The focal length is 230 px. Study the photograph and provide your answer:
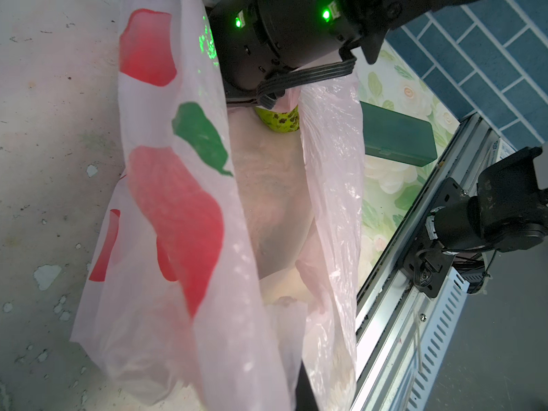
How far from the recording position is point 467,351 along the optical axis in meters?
0.30

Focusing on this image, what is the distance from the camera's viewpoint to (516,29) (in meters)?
0.40

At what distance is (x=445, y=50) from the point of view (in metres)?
0.48

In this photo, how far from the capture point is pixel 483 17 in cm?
42.0

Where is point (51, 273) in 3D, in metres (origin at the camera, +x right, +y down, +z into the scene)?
(-0.198, 0.057, 0.212)

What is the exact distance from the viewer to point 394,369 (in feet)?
0.86

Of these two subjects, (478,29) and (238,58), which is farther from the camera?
(478,29)

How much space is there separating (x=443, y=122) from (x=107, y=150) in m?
0.56

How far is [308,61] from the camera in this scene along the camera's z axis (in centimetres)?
13.8

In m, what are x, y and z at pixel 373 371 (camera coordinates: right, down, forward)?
(0.120, 0.186, 0.257)

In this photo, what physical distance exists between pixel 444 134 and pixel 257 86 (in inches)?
17.50

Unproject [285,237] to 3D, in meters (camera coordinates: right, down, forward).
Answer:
(0.014, 0.039, 0.280)

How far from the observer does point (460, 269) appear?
344 mm

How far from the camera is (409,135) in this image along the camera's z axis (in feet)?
1.23

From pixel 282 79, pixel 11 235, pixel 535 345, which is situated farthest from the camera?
pixel 535 345

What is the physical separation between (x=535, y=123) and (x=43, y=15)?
793 mm

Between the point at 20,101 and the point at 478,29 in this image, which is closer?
the point at 20,101

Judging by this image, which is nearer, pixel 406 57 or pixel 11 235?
pixel 11 235

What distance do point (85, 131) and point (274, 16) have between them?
0.24m

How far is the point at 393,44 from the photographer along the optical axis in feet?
1.74

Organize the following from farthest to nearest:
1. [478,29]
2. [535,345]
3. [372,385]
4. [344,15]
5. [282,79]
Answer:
[478,29]
[535,345]
[372,385]
[282,79]
[344,15]

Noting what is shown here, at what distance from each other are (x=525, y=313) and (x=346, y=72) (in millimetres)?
499

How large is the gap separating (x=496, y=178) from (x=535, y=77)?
1.152ft
